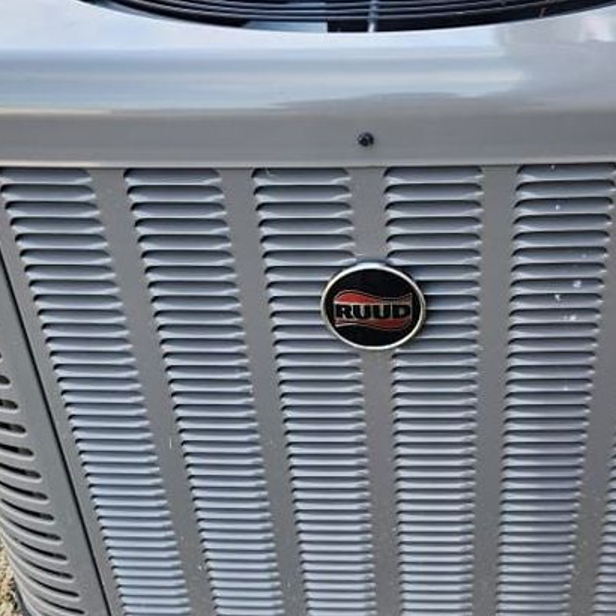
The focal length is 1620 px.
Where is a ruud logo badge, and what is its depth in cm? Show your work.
Pixel: (373, 307)
Opposite edges: (322, 301), (425, 313)
Size in the image = √((425 - 322)² + (313 - 301)²) = 104 px
Actual size ≈ 7.7 cm
Distance = focal length · actual size / size in the image = 1620 · 7.7 / 104 = 119.9 cm
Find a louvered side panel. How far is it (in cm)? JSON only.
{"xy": [549, 394], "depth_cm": 124.8}
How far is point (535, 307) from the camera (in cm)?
120.2
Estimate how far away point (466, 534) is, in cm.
134.3
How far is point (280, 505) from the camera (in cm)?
133.1
